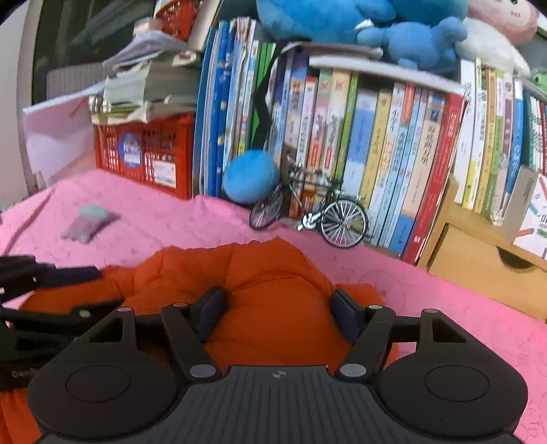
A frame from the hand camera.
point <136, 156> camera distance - 43 cm.
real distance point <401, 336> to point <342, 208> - 26 cm.
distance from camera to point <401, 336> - 8 cm.
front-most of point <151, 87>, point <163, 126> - Point <151, 87>.
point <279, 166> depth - 34 cm.
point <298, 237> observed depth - 33 cm.
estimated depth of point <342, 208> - 33 cm.
